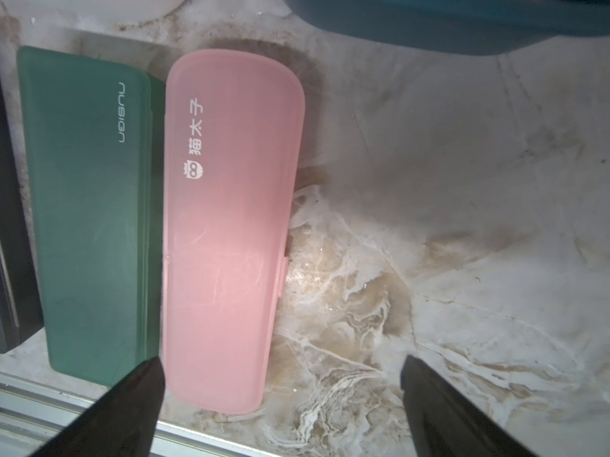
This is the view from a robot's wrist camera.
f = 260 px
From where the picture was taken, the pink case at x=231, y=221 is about 144 millimetres away.
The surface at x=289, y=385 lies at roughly 197 millimetres from the camera.
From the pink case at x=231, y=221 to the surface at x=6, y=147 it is 159 millimetres.
